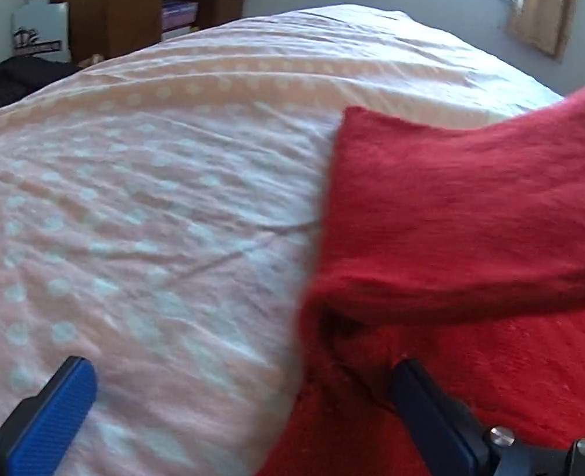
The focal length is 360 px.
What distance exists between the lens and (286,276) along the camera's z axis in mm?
133

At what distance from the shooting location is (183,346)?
0.106m

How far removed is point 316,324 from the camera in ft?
0.375

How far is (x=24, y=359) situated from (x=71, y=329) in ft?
0.067

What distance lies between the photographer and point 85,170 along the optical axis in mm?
152

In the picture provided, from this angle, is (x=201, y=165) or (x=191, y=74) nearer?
(x=201, y=165)

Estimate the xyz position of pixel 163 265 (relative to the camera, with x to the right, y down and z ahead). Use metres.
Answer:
(-0.047, 0.010, 0.124)

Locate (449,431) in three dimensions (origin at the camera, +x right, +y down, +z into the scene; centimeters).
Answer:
(3.9, 4.5, 7.0)

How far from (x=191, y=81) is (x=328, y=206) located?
0.438 ft

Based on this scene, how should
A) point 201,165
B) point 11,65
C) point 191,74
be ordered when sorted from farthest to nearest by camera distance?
point 11,65 > point 191,74 > point 201,165

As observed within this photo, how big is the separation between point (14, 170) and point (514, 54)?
2.171 meters

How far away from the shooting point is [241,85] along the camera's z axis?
22.0 cm

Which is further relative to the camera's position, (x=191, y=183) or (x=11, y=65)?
(x=11, y=65)

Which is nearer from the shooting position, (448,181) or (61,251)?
(61,251)

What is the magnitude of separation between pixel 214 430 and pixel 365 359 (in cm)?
5.2

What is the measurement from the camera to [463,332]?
0.129 meters

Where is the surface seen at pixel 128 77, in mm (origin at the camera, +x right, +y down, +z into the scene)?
(-123, -128, 236)

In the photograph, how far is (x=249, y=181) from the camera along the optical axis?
0.548 feet

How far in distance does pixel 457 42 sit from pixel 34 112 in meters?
1.092

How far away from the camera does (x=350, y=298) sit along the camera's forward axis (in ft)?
0.362

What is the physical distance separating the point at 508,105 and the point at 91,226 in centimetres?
56.0

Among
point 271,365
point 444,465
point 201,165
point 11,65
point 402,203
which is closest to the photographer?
point 444,465

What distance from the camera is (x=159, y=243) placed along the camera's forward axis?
13.1cm
